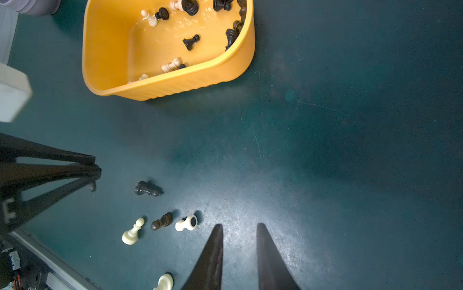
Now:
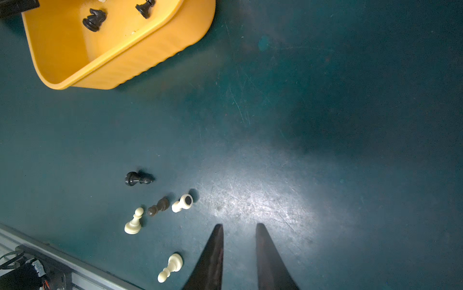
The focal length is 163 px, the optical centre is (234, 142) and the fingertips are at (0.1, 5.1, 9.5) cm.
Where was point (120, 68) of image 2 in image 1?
[159, 88]
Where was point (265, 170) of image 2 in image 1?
[274, 208]
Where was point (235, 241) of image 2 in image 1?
[232, 273]
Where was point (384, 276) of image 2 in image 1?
out of view
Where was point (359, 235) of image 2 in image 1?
out of view
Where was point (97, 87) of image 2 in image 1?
[131, 98]
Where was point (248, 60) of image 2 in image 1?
[273, 105]
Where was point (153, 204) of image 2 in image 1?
[157, 218]
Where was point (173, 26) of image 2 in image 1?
[219, 68]
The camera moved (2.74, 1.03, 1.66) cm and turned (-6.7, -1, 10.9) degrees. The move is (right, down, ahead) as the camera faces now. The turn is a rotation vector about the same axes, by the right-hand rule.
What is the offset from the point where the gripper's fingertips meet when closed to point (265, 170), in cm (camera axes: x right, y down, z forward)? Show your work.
Match in image 1: (274, 208)
Lens distortion: small
Without the rotation = (274, 208) rotated by (6.7, 1, -10.9) degrees = (285, 179)
Disparity in x = 285 - 265 = 20 px
Pixels from centre = 285 - 234 = 51 px
Depth = (focal length * move right - pixels from centre * move ahead) / disparity = (163 * 2.74 - 51 * 1.66) / 20 = (446.62 - 84.66) / 20 = 361.96 / 20 = 18.1 cm
Right of the camera ≈ 3.5 cm
Down from the camera ≈ 2.9 cm
From the fingertips = (right, down, depth) - fingertips = (3.5, 2.9, 18.1) - (0.1, 5.1, 9.5) = (3.4, -2.2, 8.6) cm
Between the fingers? no
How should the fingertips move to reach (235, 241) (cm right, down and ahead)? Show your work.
Match in image 1: (232, 273)
Lens distortion: small, but non-square pixels can throw off triangulation
Estimated depth ≈ 20.6 cm
Right of the camera ≈ 0.2 cm
Down from the camera ≈ 11.7 cm
From the fingertips = (right, down, depth) - fingertips = (0.2, 11.7, 20.6) - (0.1, 5.1, 9.5) = (0.1, 6.6, 11.1) cm
Between the fingers? no
